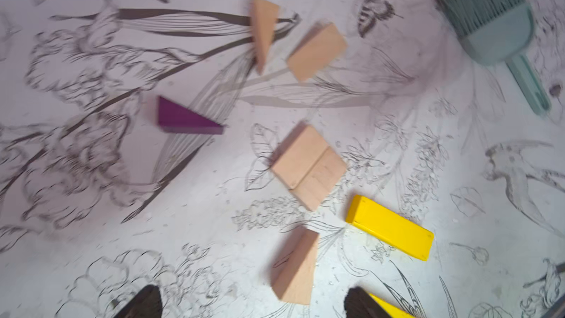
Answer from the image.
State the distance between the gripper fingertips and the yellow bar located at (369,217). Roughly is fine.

It's 19 centimeters.

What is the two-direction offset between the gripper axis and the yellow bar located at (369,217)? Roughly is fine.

Go 12 centimeters to the right and 7 centimeters down.

